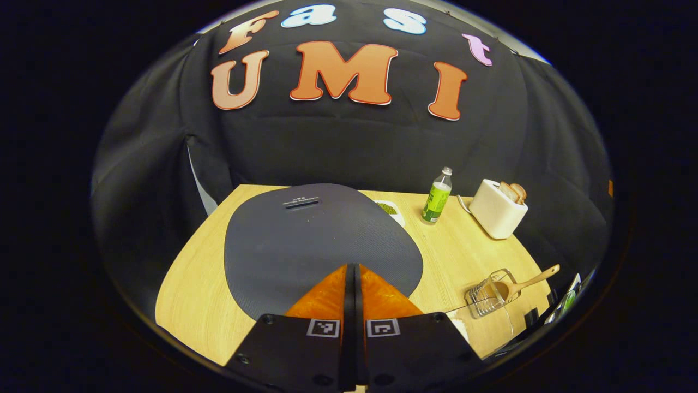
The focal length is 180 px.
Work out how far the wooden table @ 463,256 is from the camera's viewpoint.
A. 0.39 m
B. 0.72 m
A
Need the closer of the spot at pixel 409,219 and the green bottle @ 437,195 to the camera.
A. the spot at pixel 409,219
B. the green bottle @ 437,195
B
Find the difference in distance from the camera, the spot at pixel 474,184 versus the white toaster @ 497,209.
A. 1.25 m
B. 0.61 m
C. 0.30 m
C
